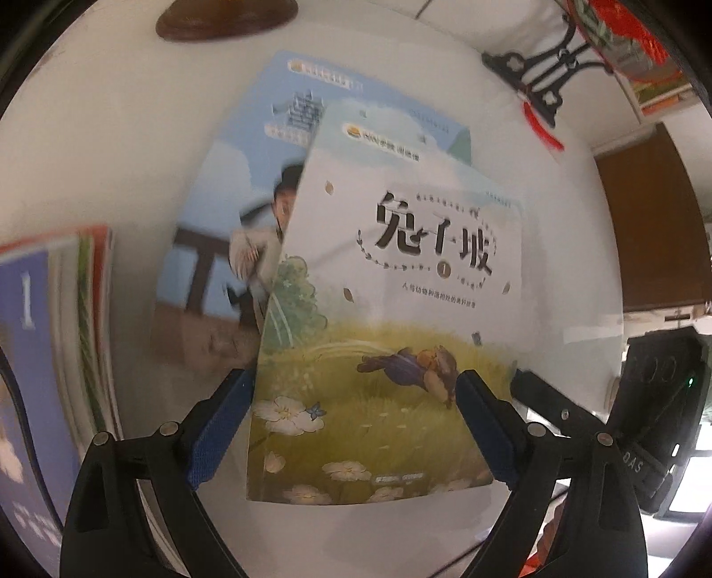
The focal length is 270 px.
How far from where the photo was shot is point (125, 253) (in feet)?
0.339

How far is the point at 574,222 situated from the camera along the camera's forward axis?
0.263 meters

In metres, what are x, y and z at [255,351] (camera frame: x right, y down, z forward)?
(-0.044, 0.025, 0.116)

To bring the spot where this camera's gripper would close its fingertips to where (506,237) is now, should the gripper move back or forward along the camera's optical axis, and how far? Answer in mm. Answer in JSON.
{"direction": "forward", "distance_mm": 42}

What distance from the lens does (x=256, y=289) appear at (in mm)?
119

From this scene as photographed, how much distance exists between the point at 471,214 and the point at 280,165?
0.397 ft

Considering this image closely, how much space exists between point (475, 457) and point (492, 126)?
0.296m

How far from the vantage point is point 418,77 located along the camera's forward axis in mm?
184

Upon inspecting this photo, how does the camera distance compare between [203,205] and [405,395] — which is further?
[405,395]

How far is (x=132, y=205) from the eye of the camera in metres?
0.105

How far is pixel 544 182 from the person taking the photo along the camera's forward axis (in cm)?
24.0

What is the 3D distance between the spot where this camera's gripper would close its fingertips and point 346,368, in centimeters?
0.6

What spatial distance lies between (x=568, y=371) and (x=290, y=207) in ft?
1.052

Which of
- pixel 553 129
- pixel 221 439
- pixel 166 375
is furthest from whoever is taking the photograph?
pixel 553 129

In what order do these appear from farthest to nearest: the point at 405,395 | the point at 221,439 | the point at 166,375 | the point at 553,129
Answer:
1. the point at 553,129
2. the point at 405,395
3. the point at 166,375
4. the point at 221,439

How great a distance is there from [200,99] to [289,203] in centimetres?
10.4

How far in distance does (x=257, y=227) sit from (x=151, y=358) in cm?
8.4

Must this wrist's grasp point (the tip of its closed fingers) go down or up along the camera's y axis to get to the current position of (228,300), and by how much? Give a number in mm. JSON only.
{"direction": "up", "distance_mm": 33}

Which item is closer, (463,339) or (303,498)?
(303,498)

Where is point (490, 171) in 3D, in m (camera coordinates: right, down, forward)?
(0.120, -0.109, 0.200)

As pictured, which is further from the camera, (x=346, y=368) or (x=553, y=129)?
(x=553, y=129)

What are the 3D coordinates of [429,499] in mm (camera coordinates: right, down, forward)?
(56, 149, 154)

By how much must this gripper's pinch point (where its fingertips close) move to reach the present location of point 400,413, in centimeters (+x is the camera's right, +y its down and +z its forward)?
(2.5, 2.7, 0.2)

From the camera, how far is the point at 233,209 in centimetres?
11.8

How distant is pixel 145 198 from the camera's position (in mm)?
108

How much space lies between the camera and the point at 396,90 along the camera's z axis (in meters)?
0.160

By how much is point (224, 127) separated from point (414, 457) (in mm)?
215
